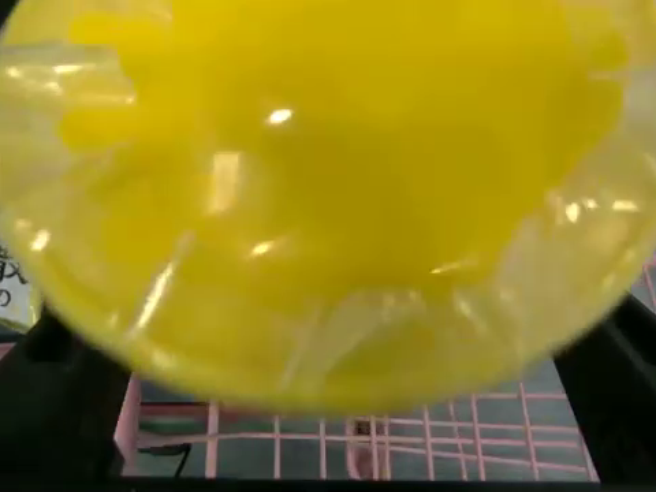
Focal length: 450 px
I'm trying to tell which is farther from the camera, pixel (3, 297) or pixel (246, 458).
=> pixel (246, 458)
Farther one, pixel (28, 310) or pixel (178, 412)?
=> pixel (178, 412)
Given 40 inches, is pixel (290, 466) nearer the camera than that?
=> yes
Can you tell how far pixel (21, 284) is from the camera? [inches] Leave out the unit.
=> 15.4
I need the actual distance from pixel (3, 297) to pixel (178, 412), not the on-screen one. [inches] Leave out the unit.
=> 18.6
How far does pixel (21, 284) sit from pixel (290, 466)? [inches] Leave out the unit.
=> 22.7
